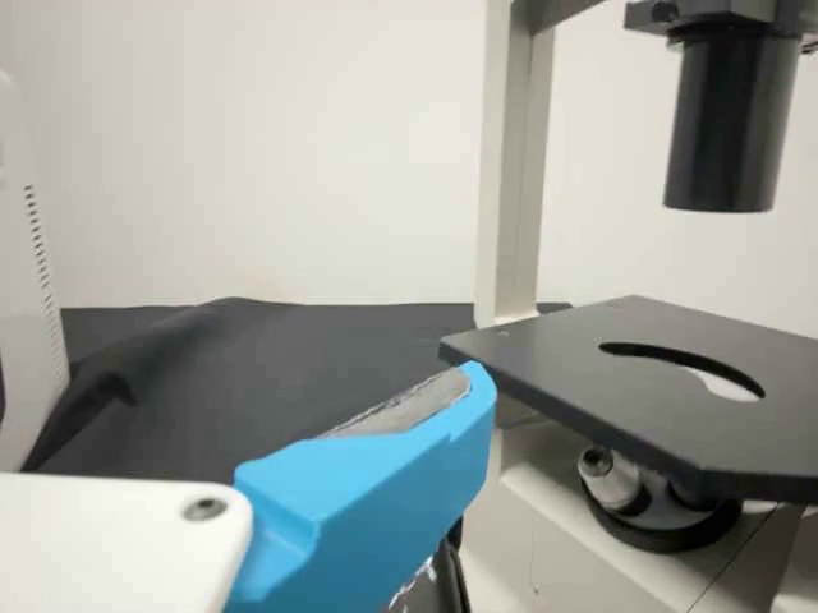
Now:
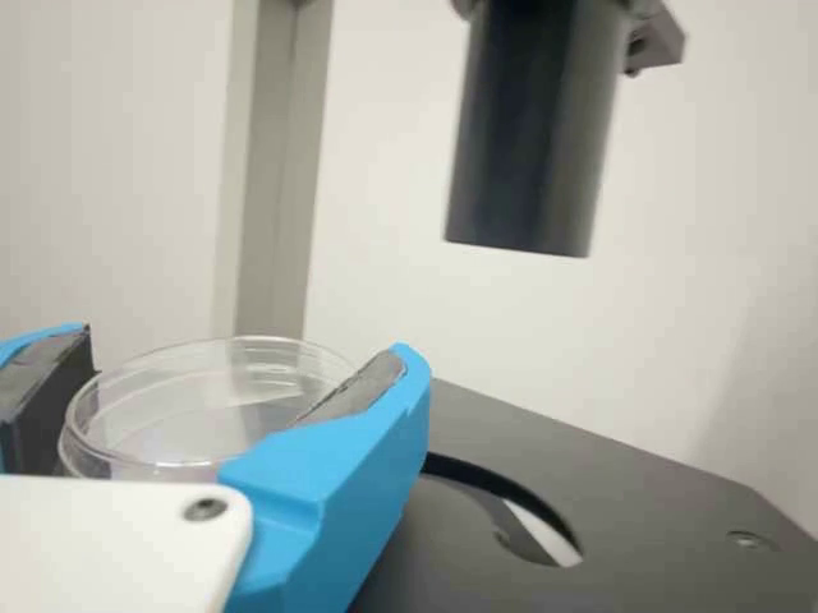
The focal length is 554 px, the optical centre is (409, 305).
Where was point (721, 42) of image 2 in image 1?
out of view
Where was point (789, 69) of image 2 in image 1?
out of view
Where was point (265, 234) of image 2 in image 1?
[508, 267]
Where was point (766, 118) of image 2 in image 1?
out of view
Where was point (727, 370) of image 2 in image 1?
out of view
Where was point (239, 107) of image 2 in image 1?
[491, 186]
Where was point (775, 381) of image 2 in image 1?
out of view
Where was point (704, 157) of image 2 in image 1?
out of view
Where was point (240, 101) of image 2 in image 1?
[492, 182]
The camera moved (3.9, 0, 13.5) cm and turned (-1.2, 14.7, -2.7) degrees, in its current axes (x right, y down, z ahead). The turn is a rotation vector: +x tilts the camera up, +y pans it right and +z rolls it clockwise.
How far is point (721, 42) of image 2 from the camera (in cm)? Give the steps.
Match in image 1: out of view, so can't triangulate
Estimated depth: about 31.6 cm
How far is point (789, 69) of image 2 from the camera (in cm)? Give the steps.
Match in image 1: out of view, so can't triangulate
Estimated depth: about 29.9 cm
